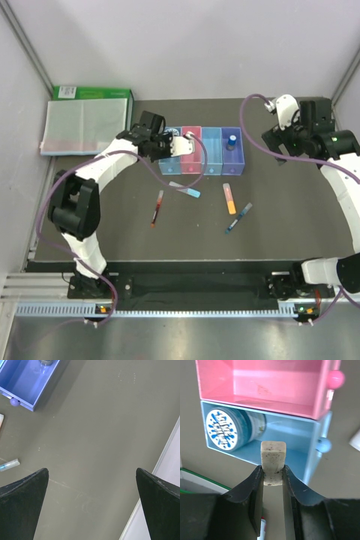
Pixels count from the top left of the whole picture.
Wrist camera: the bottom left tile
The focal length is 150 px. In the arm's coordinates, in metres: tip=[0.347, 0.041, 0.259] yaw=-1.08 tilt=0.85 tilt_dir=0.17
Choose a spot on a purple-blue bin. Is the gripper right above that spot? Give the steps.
Purple-blue bin: pixel (24, 379)
Spot straight below the gripper: (60, 452)
Gap right in the image ≈ -0.079 m
Gap up in the image ≈ 0.168 m
Image right, in the arm's axes = (cos(yaw), sin(yaw)) = (cos(-1.08), sin(-1.08)) = (0.471, -0.882)
Image up, in the arm's axes = (-sin(yaw), cos(yaw)) = (0.882, 0.471)
Move = gap right × image right + gap up × image up = -0.079 × (0.471, -0.882) + 0.168 × (0.882, 0.471) = (0.111, 0.149) m
New position = tip + move = (0.347, 0.041) + (0.111, 0.149) = (0.458, 0.190) m
Length of the move = √(0.111² + 0.149²) = 0.186 m
Lined up (within 0.02 m)? 0.186 ≥ 0.02, so no
